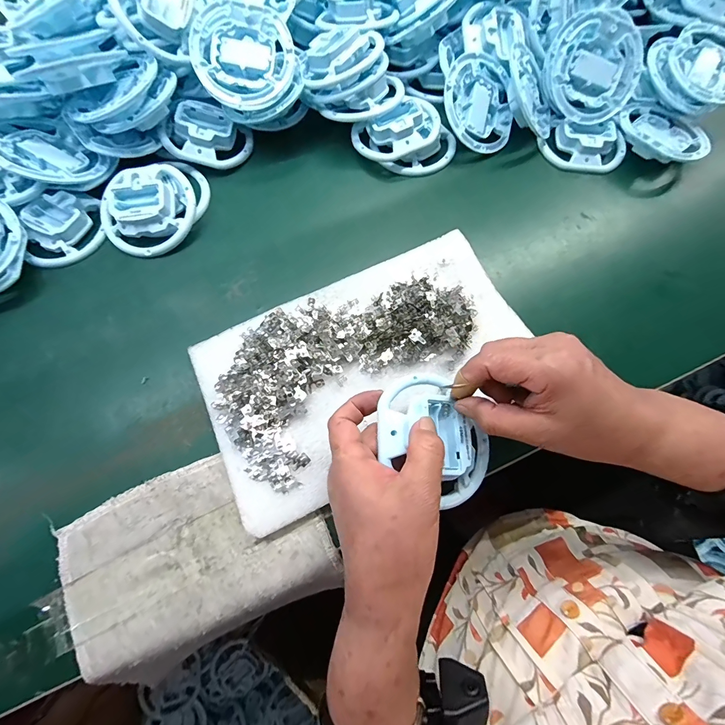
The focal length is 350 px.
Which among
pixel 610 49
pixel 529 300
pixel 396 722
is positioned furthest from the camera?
pixel 610 49

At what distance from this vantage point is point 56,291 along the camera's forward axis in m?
0.370

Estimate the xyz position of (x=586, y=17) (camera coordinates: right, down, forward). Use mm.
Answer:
(251, -387, 394)

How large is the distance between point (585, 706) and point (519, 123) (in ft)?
1.816

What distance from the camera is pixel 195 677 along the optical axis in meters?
0.674

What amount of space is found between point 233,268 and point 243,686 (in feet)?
2.617

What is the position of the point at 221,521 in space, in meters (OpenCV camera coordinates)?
(-0.116, 0.131, 0.289)

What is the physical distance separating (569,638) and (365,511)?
7.98 inches

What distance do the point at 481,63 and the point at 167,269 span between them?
17.43 inches

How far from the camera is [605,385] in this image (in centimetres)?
22.3

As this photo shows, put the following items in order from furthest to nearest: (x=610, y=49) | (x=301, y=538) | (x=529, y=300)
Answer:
1. (x=610, y=49)
2. (x=529, y=300)
3. (x=301, y=538)

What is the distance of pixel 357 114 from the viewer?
0.412 m

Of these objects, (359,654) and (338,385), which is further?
(338,385)

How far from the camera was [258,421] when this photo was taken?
297mm

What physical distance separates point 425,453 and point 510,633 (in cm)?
19.6

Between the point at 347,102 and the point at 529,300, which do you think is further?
the point at 347,102

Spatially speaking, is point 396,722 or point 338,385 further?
point 338,385

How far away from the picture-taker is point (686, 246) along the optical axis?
1.279 ft

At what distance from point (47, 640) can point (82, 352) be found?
0.787ft

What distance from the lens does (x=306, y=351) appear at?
0.320 meters

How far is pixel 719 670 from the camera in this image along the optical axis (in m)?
0.194

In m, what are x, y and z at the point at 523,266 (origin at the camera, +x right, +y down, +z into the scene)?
(0.175, -0.105, 0.383)

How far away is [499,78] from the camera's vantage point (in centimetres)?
43.2
